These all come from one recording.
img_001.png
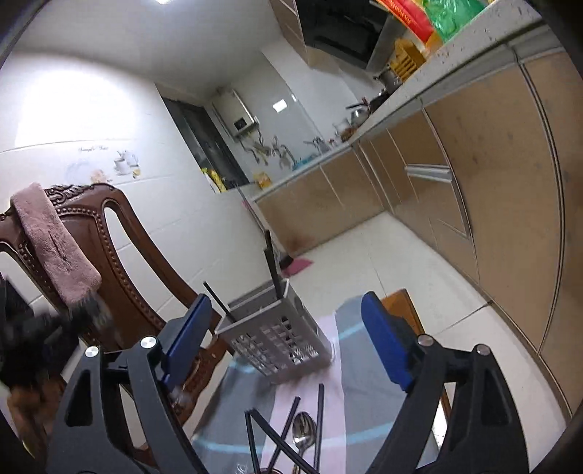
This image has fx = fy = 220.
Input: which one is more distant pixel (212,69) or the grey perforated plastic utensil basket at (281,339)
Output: pixel (212,69)
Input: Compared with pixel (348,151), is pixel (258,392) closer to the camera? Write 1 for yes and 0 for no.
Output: 1
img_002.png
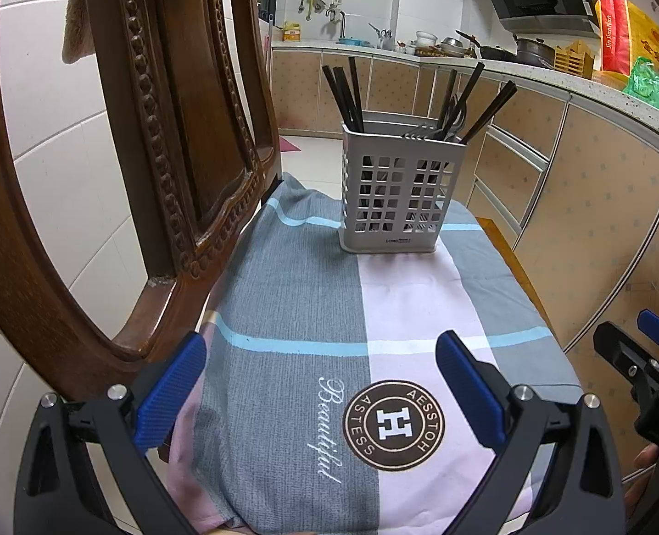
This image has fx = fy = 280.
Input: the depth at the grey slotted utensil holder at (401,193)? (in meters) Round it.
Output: 0.3
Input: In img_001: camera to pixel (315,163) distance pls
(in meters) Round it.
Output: 2.1
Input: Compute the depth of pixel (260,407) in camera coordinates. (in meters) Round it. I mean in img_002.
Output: 0.2
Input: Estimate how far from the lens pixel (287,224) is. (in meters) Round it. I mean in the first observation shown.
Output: 2.4
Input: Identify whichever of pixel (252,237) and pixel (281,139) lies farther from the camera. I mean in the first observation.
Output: pixel (281,139)
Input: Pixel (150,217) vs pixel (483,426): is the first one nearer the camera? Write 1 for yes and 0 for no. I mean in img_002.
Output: 0
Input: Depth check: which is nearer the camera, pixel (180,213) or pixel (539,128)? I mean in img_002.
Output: pixel (180,213)
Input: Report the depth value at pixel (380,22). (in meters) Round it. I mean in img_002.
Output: 1.8
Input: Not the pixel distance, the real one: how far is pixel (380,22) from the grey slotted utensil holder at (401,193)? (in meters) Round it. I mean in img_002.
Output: 2.5
